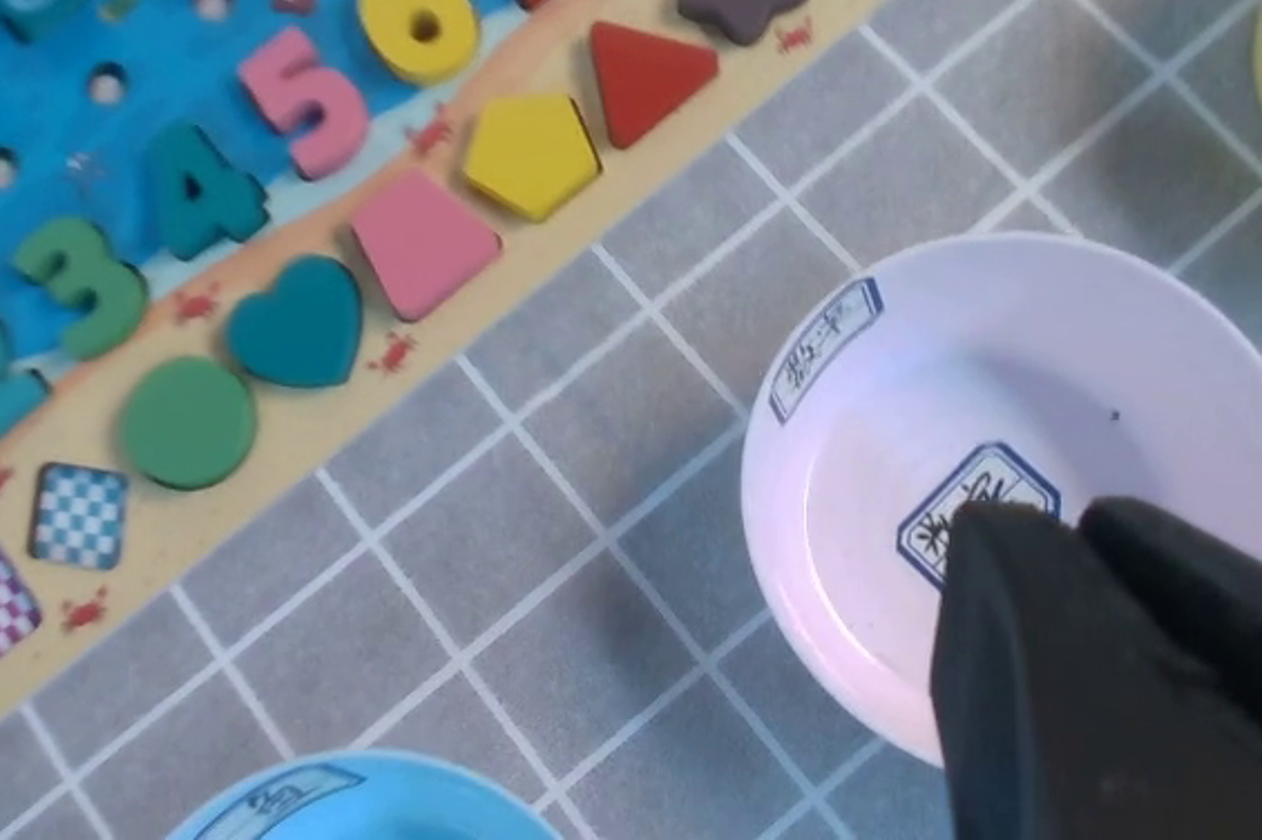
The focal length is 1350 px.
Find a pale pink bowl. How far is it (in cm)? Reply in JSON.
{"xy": [997, 371], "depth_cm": 33.8}
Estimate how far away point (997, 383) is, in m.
0.34
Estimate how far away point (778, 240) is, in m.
0.36
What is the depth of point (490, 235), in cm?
36.5
